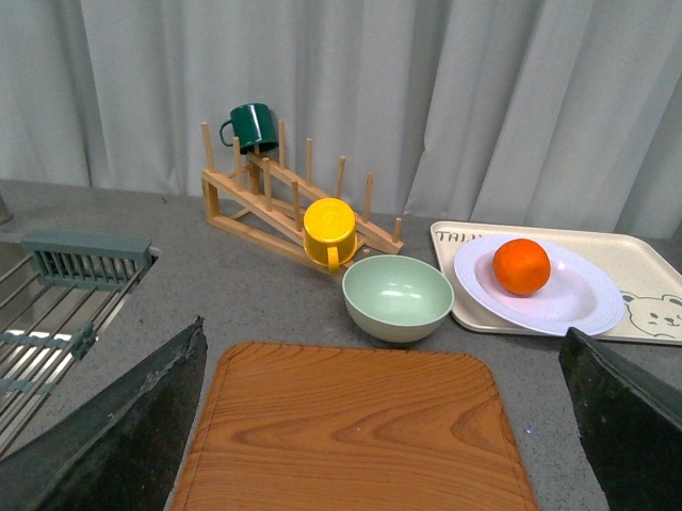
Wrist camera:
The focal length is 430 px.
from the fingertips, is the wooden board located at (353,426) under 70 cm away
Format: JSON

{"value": true}

